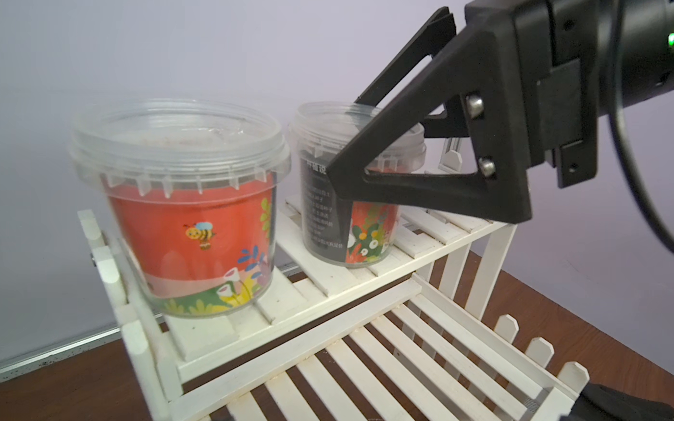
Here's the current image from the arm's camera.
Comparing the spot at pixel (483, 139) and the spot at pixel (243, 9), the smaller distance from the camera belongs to the spot at pixel (483, 139).
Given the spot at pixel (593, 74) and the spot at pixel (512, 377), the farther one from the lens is the spot at pixel (512, 377).
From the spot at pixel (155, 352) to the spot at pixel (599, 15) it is 18 cm.
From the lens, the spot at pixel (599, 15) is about 9 cm away.
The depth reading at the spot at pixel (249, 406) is 26 cm.
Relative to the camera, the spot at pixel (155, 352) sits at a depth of 12 cm.
